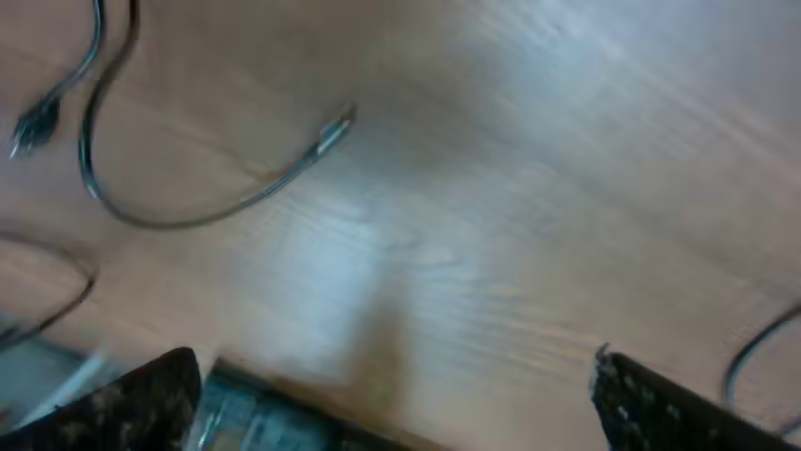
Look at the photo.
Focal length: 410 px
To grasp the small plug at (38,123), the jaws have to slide left.
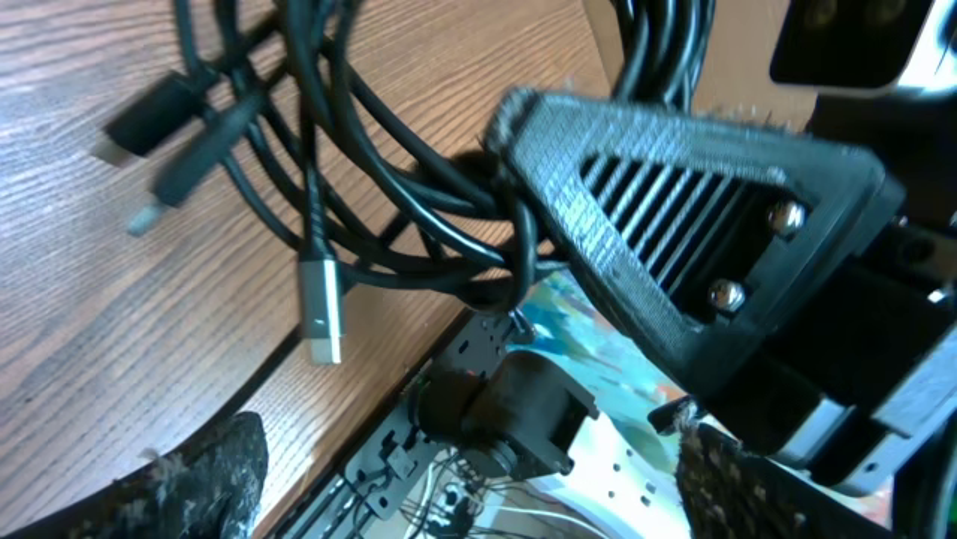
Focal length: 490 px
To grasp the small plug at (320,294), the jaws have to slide left.
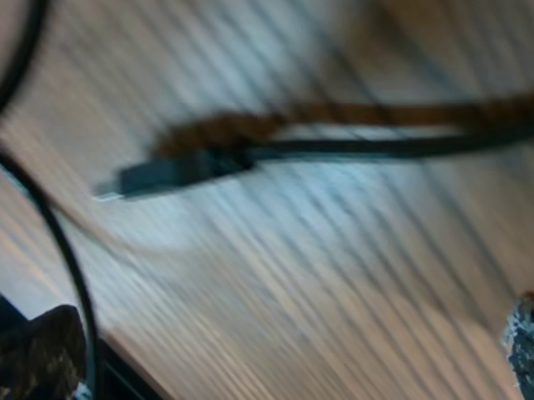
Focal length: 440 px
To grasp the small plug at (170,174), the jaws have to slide left.
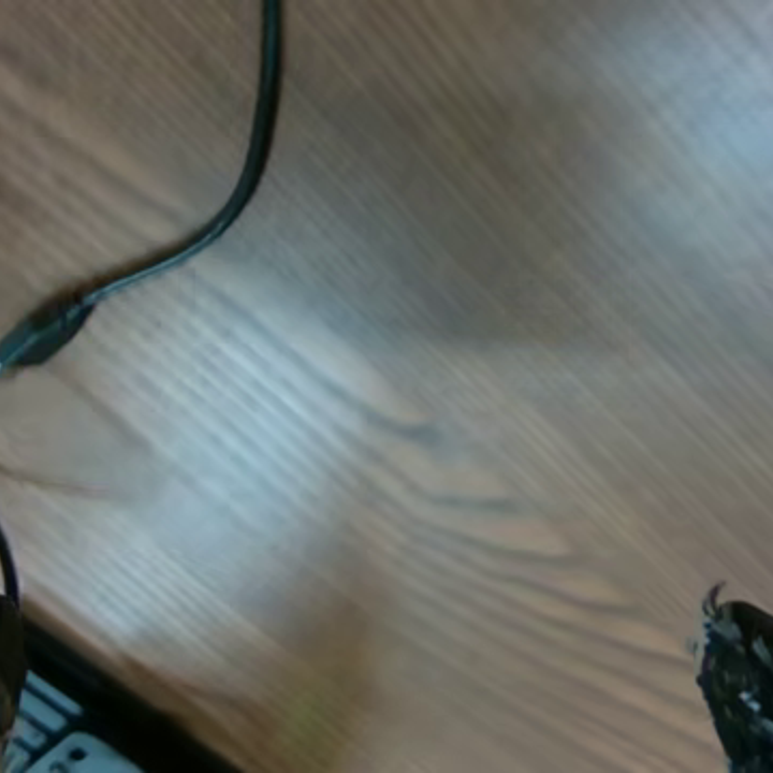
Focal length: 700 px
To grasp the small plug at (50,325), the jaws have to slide left.
